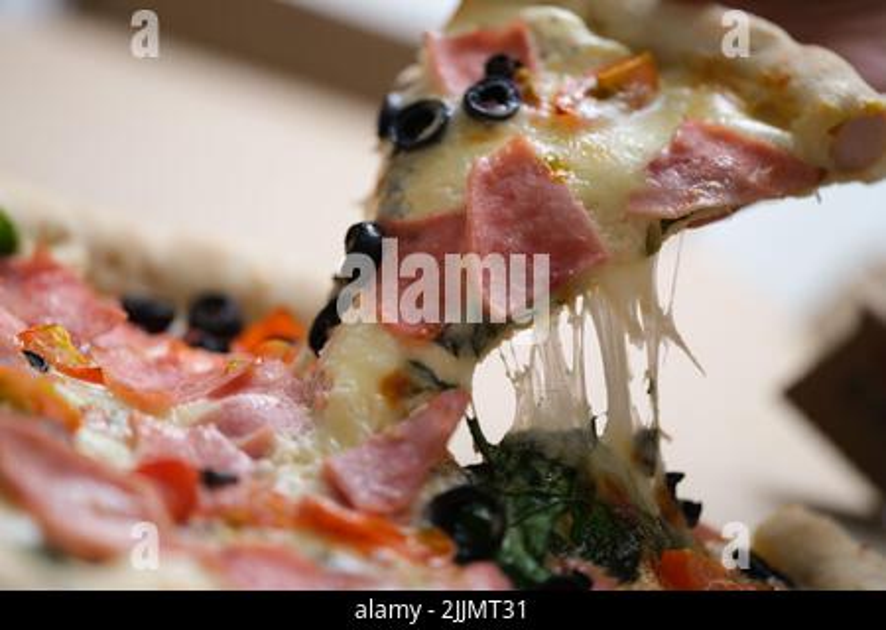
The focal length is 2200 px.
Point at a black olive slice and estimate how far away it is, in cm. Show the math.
Position in the image: (420, 125)
Edge pixels: (392, 140), (447, 107)
Size in pixels = sqrt((447 - 392)**2 + (140 - 107)**2) = 64 px
Actual size ~ 1.5 cm
Depth = focal length * actual size / size in pixels = 2200 * 1.5 / 64 = 51.6 cm
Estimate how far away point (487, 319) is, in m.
0.492
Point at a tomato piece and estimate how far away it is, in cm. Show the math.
Position in the image: (696, 573)
Edge pixels: (658, 564), (755, 587)
Size in pixels = sqrt((755 - 658)**2 + (587 - 564)**2) = 100 px
Actual size ~ 2.2 cm
Depth = focal length * actual size / size in pixels = 2200 * 2.2 / 100 = 48.4 cm
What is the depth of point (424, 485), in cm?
47.1
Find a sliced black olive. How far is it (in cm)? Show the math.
Position in the image: (469, 522)
Edge pixels: (443, 493), (495, 554)
Size in pixels = sqrt((495 - 443)**2 + (554 - 493)**2) = 80 px
Actual size ~ 1.7 cm
Depth = focal length * actual size / size in pixels = 2200 * 1.7 / 80 = 46.8 cm
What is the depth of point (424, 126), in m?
0.521
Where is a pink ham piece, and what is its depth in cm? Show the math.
Position in the image: (717, 174)
Edge pixels: (631, 197), (820, 170)
Size in pixels = sqrt((820 - 631)**2 + (197 - 170)**2) = 191 px
Actual size ~ 4.4 cm
Depth = focal length * actual size / size in pixels = 2200 * 4.4 / 191 = 50.7 cm
